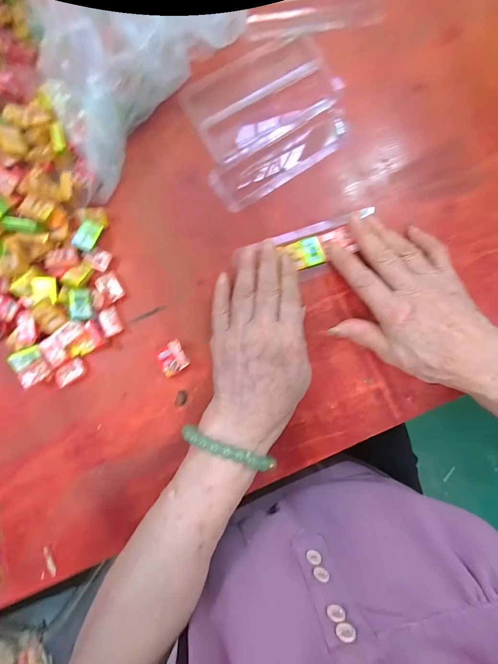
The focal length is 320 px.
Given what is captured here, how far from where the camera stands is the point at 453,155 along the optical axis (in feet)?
0.970

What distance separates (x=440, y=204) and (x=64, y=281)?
1.143 ft

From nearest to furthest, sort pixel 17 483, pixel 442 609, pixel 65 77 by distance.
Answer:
pixel 442 609 → pixel 65 77 → pixel 17 483

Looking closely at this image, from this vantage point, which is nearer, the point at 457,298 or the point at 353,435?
the point at 457,298

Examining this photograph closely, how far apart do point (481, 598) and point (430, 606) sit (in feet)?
0.104

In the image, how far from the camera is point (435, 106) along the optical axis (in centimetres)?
29.9

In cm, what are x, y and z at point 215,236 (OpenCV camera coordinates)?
(-3.2, -9.0, 29.9)

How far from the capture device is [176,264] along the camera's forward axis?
0.298 metres

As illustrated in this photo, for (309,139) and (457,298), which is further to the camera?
(309,139)

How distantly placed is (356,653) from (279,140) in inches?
15.48

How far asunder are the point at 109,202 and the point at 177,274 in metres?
0.091

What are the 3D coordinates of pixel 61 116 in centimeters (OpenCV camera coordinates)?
(-15.5, -17.8, 26.1)

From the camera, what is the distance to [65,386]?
282 millimetres

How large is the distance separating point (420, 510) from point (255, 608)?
0.473ft

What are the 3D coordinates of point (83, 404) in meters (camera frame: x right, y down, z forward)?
(-0.148, 0.065, 0.283)

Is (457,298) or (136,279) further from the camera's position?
(136,279)

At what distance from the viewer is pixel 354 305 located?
289 millimetres

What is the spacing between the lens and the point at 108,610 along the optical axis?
21.9 cm

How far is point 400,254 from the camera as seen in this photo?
264 millimetres

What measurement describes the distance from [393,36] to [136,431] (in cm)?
44.4

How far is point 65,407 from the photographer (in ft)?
0.926

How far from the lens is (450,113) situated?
0.297 metres

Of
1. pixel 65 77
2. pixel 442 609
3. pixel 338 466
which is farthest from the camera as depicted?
pixel 338 466
